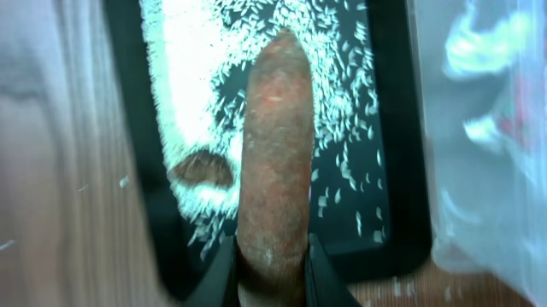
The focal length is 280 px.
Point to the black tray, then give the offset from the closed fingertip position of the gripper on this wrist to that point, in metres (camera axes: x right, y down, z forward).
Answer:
(397,170), offset (0.093, -0.021, 0.109)

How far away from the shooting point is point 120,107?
21.5 cm

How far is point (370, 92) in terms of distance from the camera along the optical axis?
0.212m

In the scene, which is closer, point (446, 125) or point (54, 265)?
point (446, 125)

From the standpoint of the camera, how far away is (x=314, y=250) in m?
0.073

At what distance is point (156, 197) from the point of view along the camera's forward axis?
205mm

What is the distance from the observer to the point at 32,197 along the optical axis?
0.220m

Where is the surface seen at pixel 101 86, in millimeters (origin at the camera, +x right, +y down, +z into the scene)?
(-134, -53, 213)

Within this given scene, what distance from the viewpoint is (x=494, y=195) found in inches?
8.52

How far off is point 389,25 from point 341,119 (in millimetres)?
72

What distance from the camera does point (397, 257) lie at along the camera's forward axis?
203mm

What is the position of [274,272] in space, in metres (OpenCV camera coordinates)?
(0.000, 0.030, 0.071)

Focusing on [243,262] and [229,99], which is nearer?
[243,262]

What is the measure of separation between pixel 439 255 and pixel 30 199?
0.332m

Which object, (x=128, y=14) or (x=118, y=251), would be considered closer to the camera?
(x=128, y=14)

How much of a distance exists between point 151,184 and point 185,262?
0.067 metres

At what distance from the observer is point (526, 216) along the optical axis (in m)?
0.220

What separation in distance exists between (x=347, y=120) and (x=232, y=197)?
10.7 centimetres

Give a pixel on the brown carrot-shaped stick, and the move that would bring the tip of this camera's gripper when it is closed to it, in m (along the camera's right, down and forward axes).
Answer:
(275, 146), offset (0.001, -0.036, -0.024)
